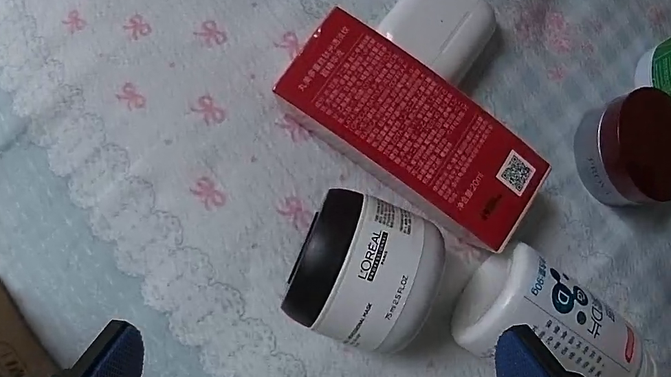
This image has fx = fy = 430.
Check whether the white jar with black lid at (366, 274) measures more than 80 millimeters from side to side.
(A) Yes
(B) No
B
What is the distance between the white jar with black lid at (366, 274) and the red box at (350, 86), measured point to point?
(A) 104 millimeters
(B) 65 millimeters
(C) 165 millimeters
B
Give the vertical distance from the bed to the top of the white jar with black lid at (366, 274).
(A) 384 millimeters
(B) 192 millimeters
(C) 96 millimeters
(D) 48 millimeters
D
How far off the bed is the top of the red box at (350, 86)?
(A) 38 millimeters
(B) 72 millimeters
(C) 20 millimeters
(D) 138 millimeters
A
